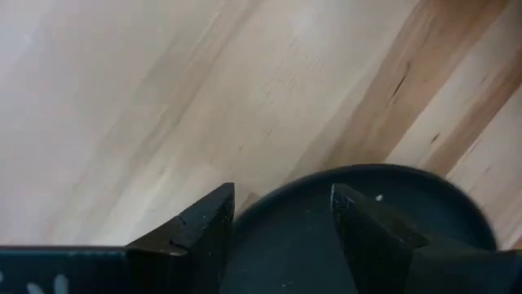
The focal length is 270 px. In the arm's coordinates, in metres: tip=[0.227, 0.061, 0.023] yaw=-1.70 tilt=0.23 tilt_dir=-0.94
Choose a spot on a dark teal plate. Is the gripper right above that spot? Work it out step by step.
Dark teal plate: pixel (287, 257)
Going straight down, the gripper lands at: (271, 172)
Offset right in the image ≈ 0.008 m
Offset up in the image ≈ -0.048 m
Image right, in the arm's axes = (cos(yaw), sin(yaw)) = (cos(-1.70), sin(-1.70)) = (-0.129, -0.992)
Image up, in the arm's axes = (-sin(yaw), cos(yaw)) = (0.992, -0.129)
Move = offset right × image right + offset up × image up = 0.008 × (-0.129, -0.992) + (-0.048) × (0.992, -0.129) = (-0.049, -0.002) m
Goal = tip + move = (0.227, 0.061) + (-0.049, -0.002) = (0.178, 0.059) m
Length of the move = √((-0.049)² + (-0.002)²) = 0.049 m
Lined up (within 0.02 m)? 0.049 ≥ 0.02, so no
